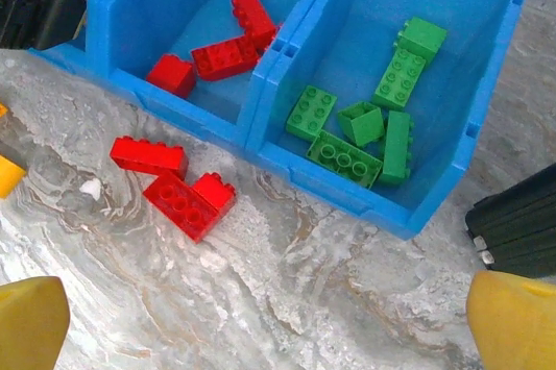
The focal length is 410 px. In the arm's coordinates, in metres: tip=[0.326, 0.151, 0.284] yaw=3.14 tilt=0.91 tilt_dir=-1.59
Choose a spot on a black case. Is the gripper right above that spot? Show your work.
Black case: pixel (539, 214)
Going straight down, the gripper lands at: (263, 331)
Offset right in the picture ≈ 0.178 m
Offset up in the picture ≈ 0.061 m
Picture right, in the arm's axes = (cos(yaw), sin(yaw)) = (cos(3.14), sin(3.14)) = (-1.000, 0.002)
Picture up, in the arm's axes = (-sin(yaw), cos(yaw)) = (-0.002, -1.000)
Move = offset right × picture right + offset up × picture up = 0.178 × (-1.000, 0.002) + 0.061 × (-0.002, -1.000) = (-0.178, -0.061) m
Target = tip + move = (0.326, 0.151) + (-0.178, -0.061) = (0.148, 0.090) m
Distance to move = √((-0.178)² + (-0.061)²) = 0.188 m
Lined up (within 0.02 m)? 0.188 ≥ 0.02, so no
